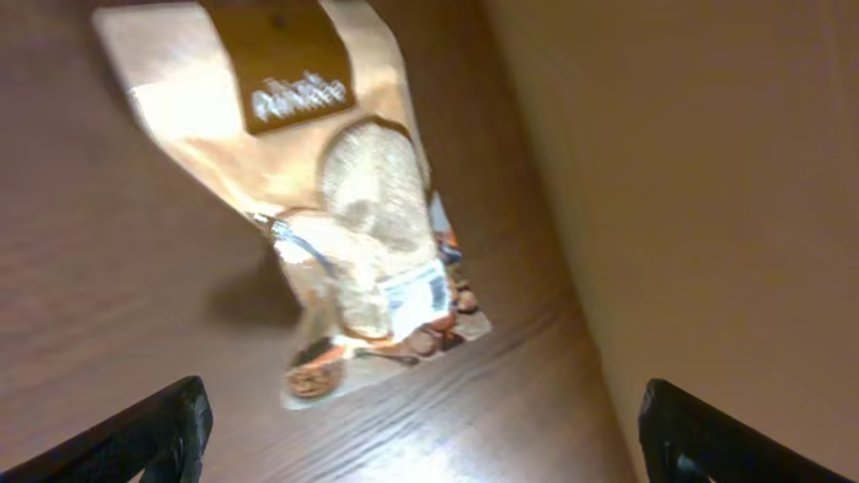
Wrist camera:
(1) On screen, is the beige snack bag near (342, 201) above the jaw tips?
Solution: Yes.
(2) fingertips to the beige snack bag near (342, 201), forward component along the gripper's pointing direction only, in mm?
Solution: 160 mm along the approach axis.
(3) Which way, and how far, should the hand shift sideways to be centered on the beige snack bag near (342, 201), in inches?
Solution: About 1.9 in to the left, I think.
